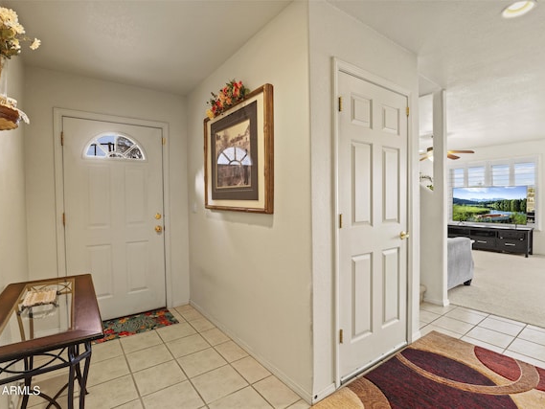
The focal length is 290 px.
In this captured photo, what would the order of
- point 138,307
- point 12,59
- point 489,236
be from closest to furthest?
point 12,59 → point 138,307 → point 489,236

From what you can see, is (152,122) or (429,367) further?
(152,122)

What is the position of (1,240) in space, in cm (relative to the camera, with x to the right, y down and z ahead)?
(-157, 21, 173)

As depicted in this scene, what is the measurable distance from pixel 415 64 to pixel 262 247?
2.02m

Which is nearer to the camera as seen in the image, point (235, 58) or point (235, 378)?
point (235, 378)

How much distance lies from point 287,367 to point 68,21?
111 inches

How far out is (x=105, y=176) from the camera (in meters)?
3.09

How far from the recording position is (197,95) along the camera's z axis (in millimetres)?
3230

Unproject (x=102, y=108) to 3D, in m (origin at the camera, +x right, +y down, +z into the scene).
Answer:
(-1.73, -0.98, 3.04)

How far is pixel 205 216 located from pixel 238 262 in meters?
0.79

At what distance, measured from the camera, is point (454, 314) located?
310 cm

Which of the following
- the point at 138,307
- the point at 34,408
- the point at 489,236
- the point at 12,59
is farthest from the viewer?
the point at 489,236

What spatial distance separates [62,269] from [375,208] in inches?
115

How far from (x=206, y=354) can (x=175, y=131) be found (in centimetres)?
241

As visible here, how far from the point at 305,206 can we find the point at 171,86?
2314 millimetres

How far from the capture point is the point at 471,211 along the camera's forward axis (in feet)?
23.3

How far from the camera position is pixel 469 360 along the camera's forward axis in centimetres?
223

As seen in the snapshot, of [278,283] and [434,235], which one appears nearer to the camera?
[278,283]

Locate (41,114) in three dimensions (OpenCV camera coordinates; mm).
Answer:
(-2123, -829, 2751)

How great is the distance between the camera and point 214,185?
112 inches

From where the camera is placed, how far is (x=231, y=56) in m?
2.55

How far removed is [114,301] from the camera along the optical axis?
3.14 meters

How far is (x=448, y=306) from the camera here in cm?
332
